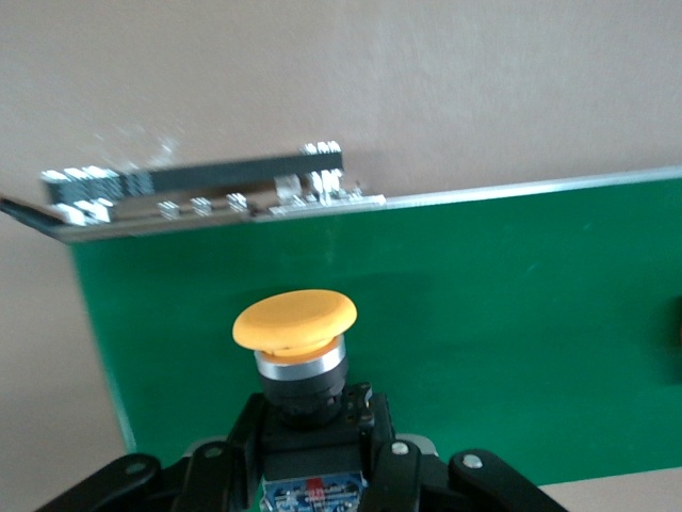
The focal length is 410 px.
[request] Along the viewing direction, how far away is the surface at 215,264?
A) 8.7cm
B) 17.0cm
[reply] B
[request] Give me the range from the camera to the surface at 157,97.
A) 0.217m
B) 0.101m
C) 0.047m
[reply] A
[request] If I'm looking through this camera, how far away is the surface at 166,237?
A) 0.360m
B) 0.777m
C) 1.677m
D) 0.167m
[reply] D
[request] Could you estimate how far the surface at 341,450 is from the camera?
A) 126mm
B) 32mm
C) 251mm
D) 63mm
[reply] A
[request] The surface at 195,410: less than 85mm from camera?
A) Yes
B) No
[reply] B
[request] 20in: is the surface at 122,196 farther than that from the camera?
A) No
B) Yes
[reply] A
